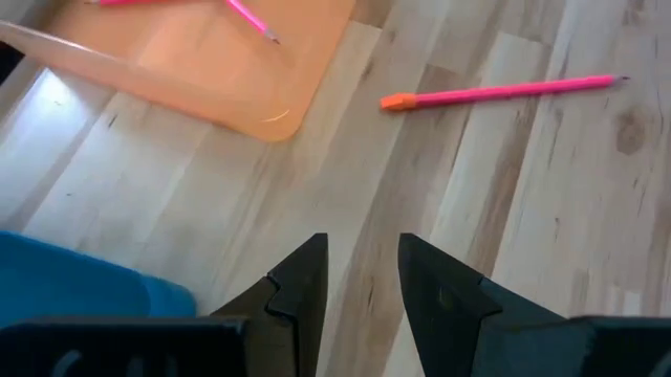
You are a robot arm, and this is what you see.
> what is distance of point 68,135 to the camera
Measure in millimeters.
260mm.
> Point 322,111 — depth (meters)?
0.257m.
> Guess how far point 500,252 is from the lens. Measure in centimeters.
21.9cm.
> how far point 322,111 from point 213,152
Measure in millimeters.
87mm.
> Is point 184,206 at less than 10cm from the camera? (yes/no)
No.
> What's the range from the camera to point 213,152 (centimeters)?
25.1cm.
